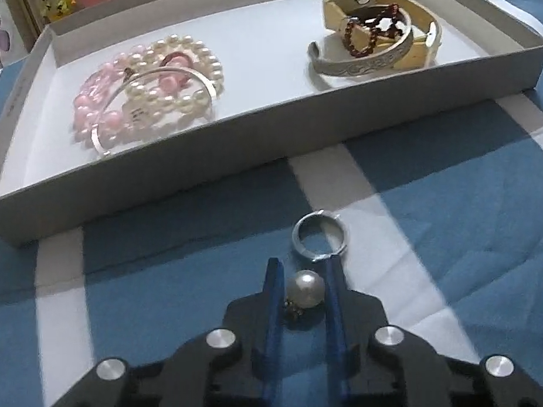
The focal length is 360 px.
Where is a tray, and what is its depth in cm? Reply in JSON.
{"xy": [43, 184], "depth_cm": 11.7}
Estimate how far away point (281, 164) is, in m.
0.164
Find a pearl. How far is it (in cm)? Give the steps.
Pixel: (306, 287)
Edge pixels: (306, 270), (306, 310)
Span in pixels = 310 − 270 = 40 px
True span ≈ 1.4 cm
Depth = focal length × true span ÷ span in pixels = 360 × 1.4 ÷ 40 = 12.6 cm
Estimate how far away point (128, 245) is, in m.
0.139
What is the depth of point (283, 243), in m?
0.139
